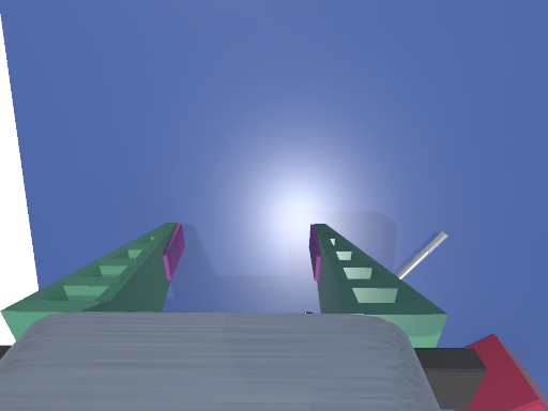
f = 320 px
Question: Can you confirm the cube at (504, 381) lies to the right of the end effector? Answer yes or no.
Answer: Yes

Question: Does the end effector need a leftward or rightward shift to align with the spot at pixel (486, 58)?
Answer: Right

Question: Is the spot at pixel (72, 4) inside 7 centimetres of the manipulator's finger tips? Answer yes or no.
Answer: No

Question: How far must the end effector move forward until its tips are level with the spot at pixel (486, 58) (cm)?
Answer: About 0.8 centimetres

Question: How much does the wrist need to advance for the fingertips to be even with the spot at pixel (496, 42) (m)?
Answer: About 0.008 metres

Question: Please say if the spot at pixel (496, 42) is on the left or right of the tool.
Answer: Right

